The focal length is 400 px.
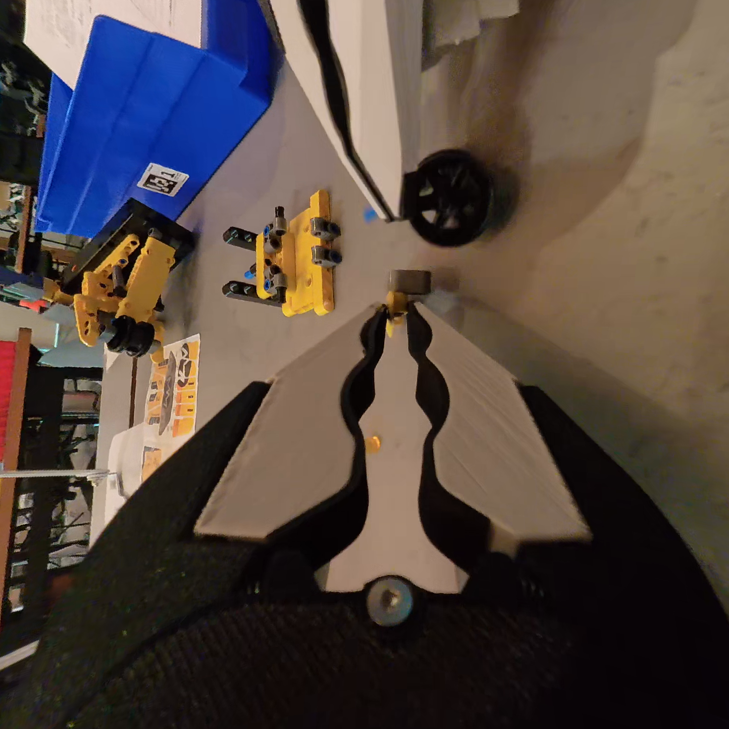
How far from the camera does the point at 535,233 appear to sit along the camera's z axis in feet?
0.431

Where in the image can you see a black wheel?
(451, 198)

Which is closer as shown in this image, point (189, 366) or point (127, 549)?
point (127, 549)

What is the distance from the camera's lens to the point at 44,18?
0.426 metres

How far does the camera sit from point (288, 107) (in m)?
0.269

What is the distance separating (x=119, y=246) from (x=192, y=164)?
0.093 m

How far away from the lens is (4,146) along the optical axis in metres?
3.006

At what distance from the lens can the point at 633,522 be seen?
6.4cm

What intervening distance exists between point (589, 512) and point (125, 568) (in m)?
0.074

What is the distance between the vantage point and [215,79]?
10.23 inches

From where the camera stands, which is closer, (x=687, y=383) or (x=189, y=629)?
(x=189, y=629)

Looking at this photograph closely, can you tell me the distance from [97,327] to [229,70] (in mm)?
208

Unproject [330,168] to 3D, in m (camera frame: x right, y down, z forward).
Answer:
(-0.018, -0.113, 0.227)

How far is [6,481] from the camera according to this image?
138.1 centimetres

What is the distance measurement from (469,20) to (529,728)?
0.512 feet

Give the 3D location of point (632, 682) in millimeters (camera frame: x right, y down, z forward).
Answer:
(31, 36, 44)

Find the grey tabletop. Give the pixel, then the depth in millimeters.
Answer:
(693, 337), 97 millimeters

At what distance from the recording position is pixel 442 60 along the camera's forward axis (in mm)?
169

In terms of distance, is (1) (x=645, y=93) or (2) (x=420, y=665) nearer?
(2) (x=420, y=665)
